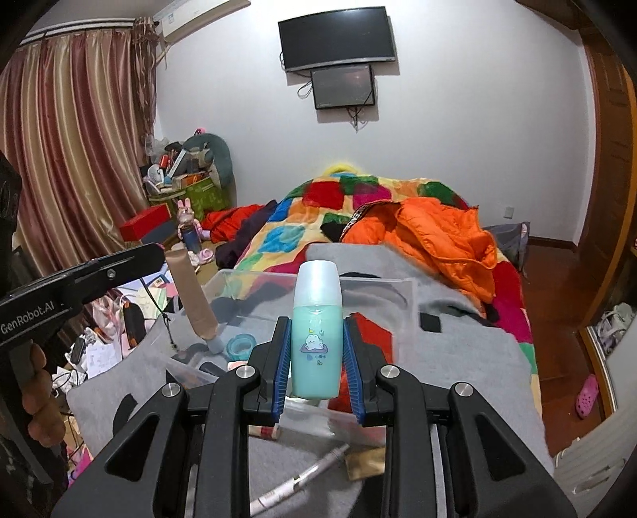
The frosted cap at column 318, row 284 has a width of 23 millimetres.
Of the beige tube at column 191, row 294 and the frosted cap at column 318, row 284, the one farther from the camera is the beige tube.
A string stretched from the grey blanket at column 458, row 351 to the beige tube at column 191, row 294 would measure 310 millimetres.
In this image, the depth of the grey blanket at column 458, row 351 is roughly 233 millimetres.
